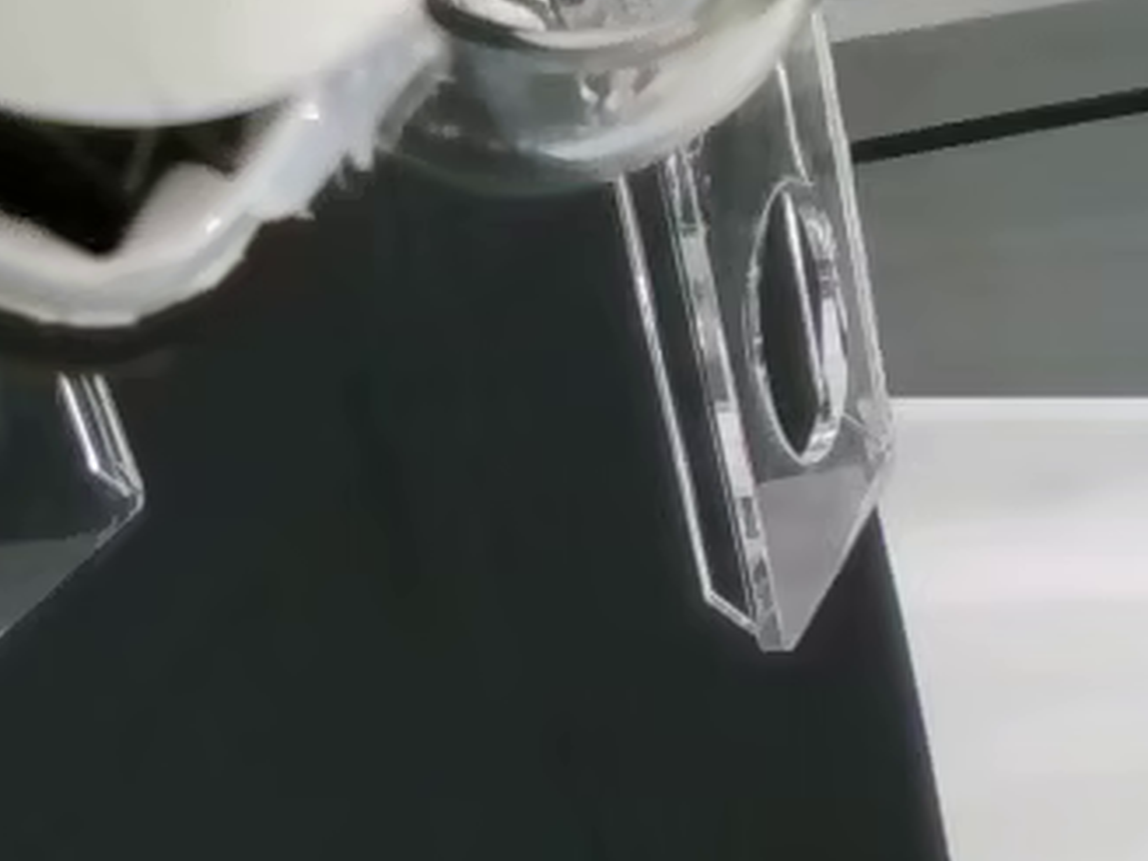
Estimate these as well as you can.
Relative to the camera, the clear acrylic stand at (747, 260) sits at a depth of 340 mm.
